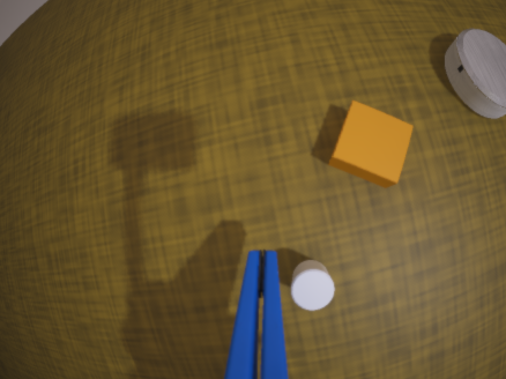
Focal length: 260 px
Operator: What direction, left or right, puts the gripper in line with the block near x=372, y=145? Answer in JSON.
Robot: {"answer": "right"}
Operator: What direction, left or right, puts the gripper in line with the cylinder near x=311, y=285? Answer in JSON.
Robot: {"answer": "right"}
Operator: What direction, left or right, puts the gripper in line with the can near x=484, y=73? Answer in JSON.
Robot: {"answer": "right"}
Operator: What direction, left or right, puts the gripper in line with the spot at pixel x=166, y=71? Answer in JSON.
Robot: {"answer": "left"}
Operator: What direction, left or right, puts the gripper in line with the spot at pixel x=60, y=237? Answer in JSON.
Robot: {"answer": "left"}
